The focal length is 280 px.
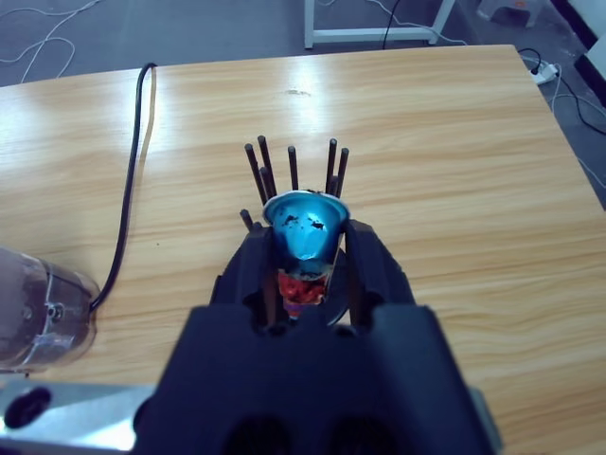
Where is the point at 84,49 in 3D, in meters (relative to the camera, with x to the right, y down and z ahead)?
(-1.253, -1.059, 1.506)

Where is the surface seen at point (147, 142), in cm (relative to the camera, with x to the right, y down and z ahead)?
(-21.8, -13.1, 37.3)

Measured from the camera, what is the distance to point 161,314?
296 millimetres

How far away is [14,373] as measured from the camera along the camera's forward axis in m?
0.256

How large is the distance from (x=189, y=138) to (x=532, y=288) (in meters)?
0.461

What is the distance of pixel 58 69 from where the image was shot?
4.746ft

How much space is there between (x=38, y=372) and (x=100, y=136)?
292 millimetres

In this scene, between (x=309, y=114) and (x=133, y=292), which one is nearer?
(x=133, y=292)

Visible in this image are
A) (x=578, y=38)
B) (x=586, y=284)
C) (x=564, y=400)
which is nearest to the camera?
(x=564, y=400)

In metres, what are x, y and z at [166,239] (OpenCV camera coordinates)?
(-0.168, -0.002, 0.326)

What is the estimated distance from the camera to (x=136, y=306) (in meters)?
0.298

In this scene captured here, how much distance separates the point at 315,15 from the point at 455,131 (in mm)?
1706

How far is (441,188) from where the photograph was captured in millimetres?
362

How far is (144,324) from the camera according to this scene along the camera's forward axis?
29.2 centimetres

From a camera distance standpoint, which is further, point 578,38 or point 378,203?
point 578,38

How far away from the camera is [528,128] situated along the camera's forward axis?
1.325 ft

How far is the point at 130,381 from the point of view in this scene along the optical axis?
10.70 inches

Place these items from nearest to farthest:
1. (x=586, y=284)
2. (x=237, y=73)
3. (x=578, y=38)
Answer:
(x=586, y=284), (x=237, y=73), (x=578, y=38)

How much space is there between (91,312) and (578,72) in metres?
2.455

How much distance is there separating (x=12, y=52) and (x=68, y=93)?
6.400ft

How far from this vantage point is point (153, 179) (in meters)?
0.354

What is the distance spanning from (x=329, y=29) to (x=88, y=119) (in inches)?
64.55

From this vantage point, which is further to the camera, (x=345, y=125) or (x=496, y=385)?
(x=345, y=125)
